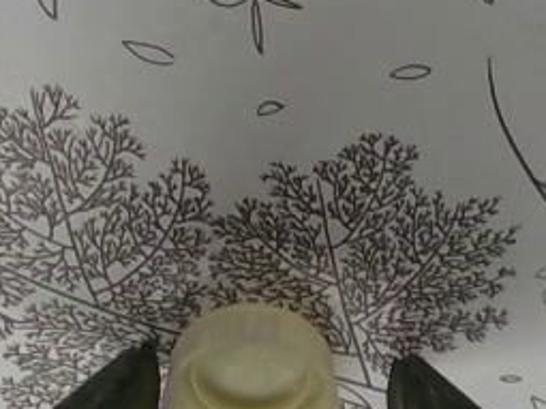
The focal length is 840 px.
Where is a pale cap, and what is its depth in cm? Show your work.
Pixel: (251, 377)
Opposite edges: (170, 380), (337, 392)
Apparent span = √((337 - 170)² + (392 - 380)²) = 167 px
Actual span ≈ 3.0 cm
Distance = focal length · actual span / apparent span = 840 · 3.0 / 167 = 15.1 cm
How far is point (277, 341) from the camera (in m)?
0.15
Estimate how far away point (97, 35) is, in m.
0.12
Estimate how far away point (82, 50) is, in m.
0.12
